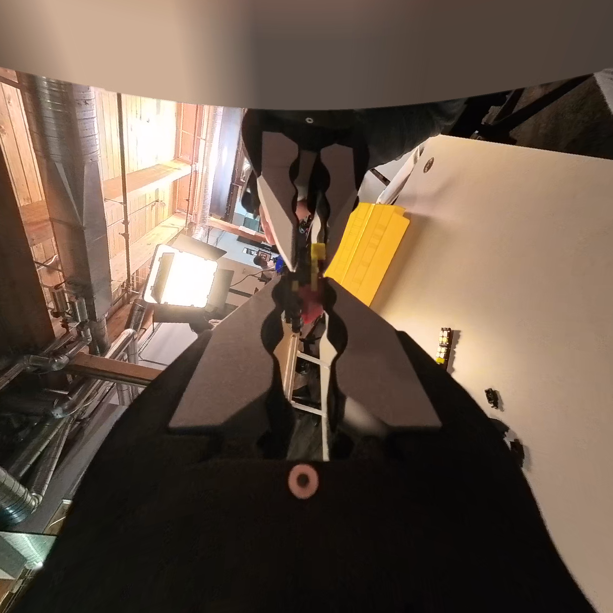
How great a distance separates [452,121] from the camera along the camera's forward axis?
304 millimetres

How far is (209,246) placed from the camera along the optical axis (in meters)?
0.995

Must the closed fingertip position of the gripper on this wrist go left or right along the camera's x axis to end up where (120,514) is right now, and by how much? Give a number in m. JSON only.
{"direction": "left", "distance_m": 0.035}

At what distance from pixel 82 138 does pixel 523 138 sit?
290.4cm

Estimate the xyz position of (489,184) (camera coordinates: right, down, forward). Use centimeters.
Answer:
(29.0, -19.4, 40.8)

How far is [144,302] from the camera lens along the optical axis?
4.209 m

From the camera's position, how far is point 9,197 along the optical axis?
1.877 meters

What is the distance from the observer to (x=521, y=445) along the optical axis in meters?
0.259

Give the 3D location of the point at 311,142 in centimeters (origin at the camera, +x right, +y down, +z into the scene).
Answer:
(0.4, -12.3, 19.3)

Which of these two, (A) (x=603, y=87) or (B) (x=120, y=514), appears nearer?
(B) (x=120, y=514)

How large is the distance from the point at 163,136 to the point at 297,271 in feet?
20.176

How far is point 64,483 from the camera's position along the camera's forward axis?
296.1 centimetres

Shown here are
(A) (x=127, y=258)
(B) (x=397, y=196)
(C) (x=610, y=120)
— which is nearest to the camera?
(B) (x=397, y=196)

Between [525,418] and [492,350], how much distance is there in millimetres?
82

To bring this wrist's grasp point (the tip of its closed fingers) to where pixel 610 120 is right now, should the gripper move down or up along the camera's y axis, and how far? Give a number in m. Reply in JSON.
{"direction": "up", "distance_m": 0.650}

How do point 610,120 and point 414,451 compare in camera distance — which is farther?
point 610,120

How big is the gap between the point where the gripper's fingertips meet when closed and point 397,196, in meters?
0.740

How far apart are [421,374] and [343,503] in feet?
0.146

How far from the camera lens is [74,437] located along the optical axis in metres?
3.322

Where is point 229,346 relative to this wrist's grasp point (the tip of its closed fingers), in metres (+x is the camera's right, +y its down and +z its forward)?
(-0.027, 0.029, -0.064)

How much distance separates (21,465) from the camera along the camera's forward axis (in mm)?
2466

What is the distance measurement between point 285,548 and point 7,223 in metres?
3.003

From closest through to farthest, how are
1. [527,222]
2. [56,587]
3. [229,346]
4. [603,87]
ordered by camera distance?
[56,587] → [229,346] → [603,87] → [527,222]

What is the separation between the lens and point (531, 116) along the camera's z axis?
3.799 feet

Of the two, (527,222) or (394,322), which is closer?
(527,222)

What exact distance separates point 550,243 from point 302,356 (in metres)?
0.571

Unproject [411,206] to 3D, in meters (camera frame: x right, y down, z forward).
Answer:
(0.261, -0.248, 0.640)
